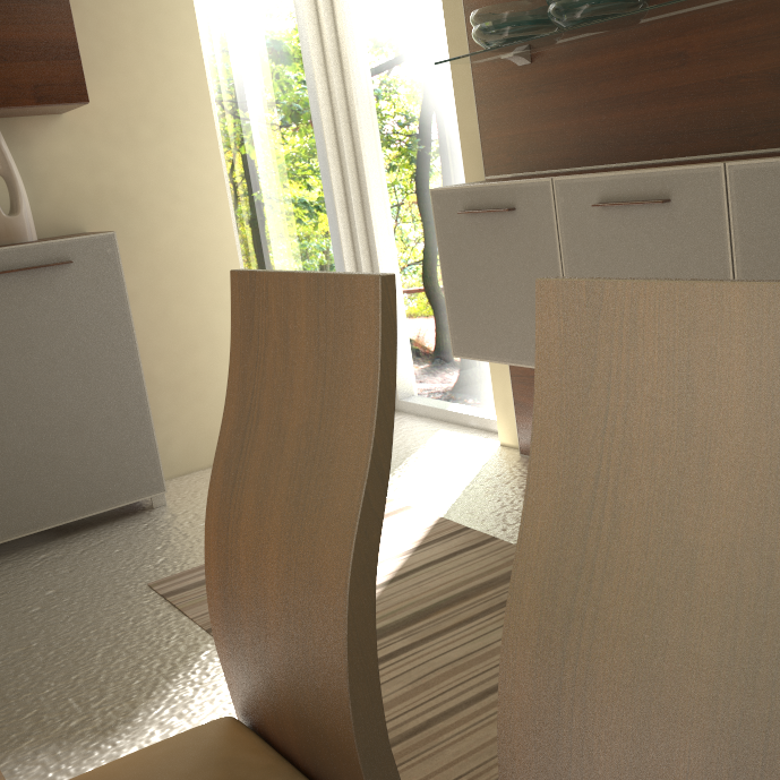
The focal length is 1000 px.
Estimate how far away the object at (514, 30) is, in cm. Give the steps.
Opposite edges: (472, 38), (556, 27)
Real size ~ 25.9 cm
Size in pixels = sqrt((556 - 472)**2 + (38 - 27)**2) = 85 px
Depth = focal length * real size / size in pixels = 1000 * 25.9 / 85 = 304.7 cm
